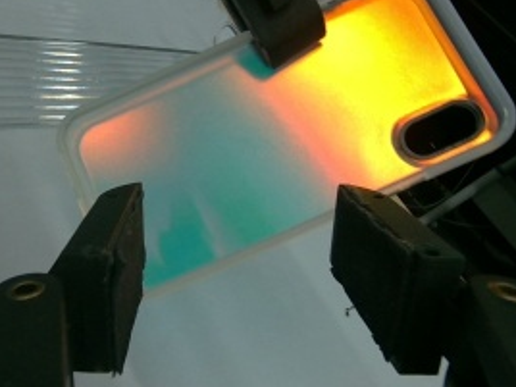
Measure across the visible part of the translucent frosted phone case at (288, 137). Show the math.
Actual size: about 7.2 cm
Edges: (240, 35), (326, 218)
Apparent size = sqrt((326 - 240)^2 + (218 - 35)^2) = 202 px
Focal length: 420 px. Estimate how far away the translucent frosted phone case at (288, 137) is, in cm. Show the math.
Distance from the camera = focal length * actual size / apparent size = 420 * 7.2 / 202 = 15.0 cm
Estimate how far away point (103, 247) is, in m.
0.072
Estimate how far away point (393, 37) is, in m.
0.150
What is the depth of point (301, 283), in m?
0.316
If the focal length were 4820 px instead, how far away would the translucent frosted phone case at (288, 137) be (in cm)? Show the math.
Distance from the camera = focal length * actual size / apparent size = 4820 * 7.2 / 202 = 171.8 cm
